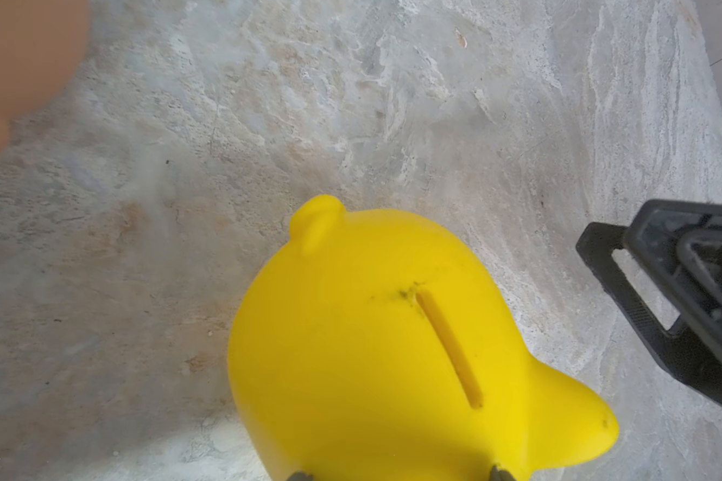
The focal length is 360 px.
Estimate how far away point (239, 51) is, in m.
0.173
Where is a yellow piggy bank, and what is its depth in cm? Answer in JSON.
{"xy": [391, 363], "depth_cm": 9.2}
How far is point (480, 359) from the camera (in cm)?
9.9
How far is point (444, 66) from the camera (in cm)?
22.6
